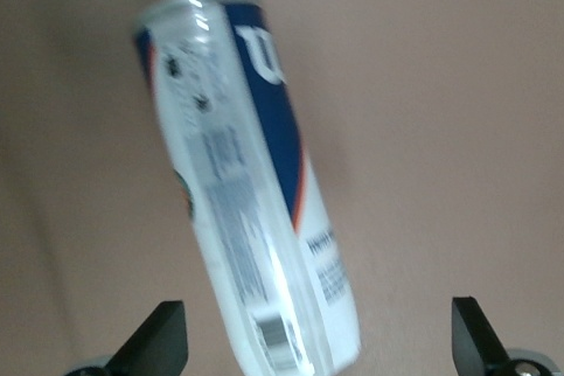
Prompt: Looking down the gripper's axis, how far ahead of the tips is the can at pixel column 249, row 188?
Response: Roughly 0.05 m.

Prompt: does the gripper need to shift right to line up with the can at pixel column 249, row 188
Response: Nope

